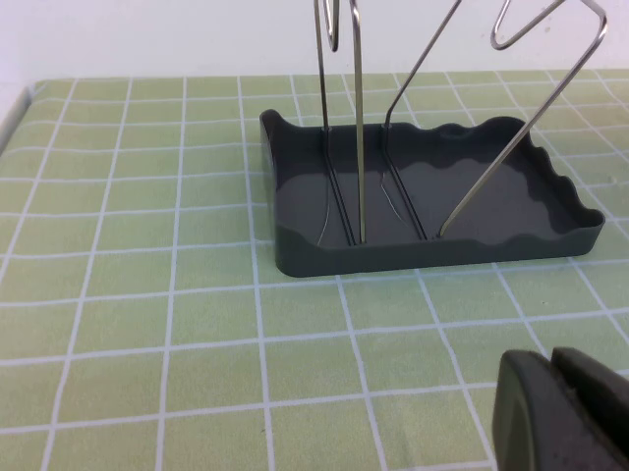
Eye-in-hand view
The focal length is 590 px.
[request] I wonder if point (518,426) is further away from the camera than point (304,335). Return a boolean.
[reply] False
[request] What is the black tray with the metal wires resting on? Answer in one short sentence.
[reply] The black tray is resting on a light green tiled surface.
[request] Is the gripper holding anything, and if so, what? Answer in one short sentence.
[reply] The gripper doesn't appear to be holding anything.
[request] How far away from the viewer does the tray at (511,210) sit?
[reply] About 17.3in.
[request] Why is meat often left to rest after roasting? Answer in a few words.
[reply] So it keeps its juices
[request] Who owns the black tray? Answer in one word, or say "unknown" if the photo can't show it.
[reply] Unknown
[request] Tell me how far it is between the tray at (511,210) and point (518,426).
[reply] About 14.4in.
